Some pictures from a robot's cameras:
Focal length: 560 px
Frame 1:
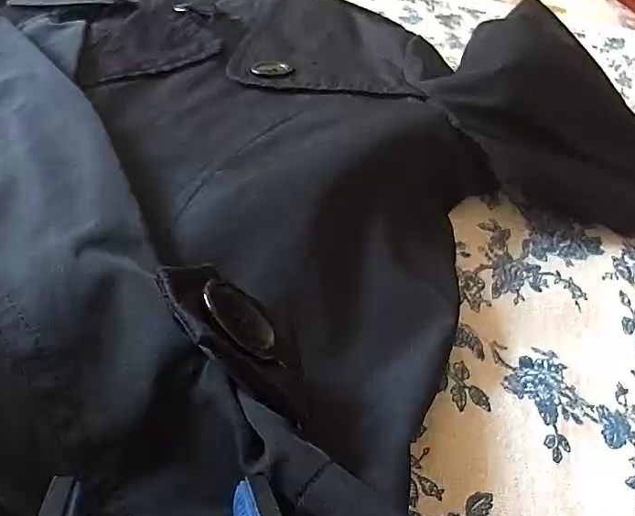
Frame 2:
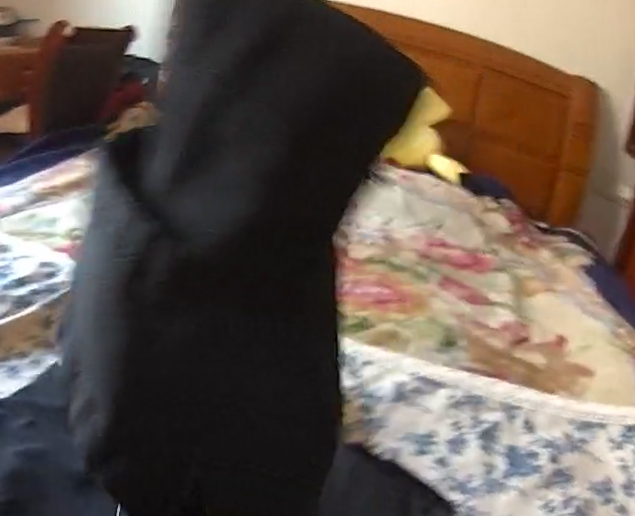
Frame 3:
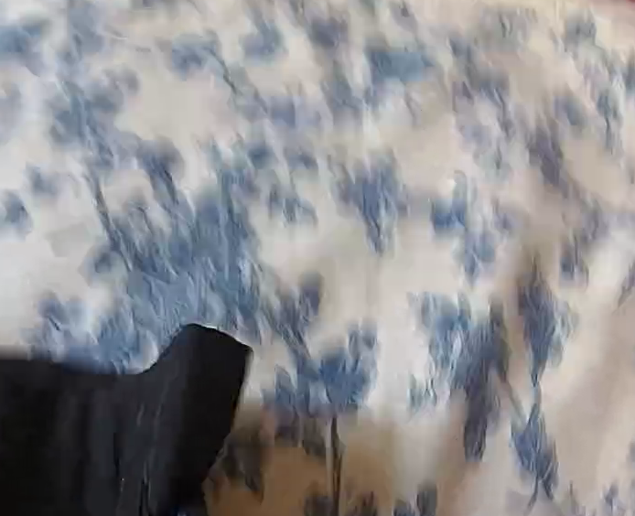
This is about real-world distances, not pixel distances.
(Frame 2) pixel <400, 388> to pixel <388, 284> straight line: 333 mm
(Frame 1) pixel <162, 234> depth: 167 mm
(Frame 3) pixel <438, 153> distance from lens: 258 mm
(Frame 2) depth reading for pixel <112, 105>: 1577 mm
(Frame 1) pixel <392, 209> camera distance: 209 mm
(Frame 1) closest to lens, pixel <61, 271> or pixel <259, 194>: pixel <61, 271>
